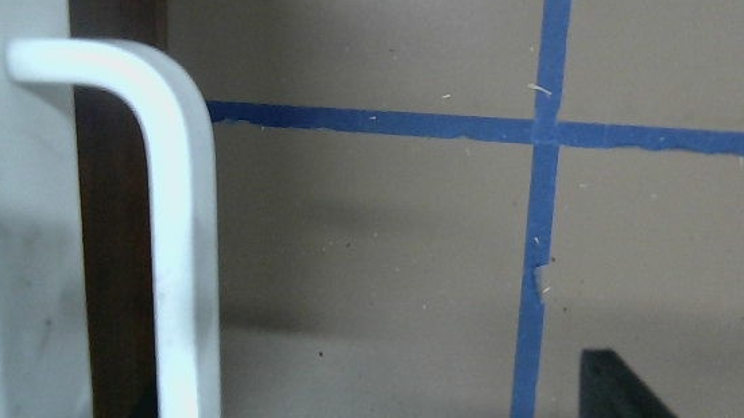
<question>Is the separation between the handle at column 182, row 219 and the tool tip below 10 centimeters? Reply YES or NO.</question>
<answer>YES</answer>
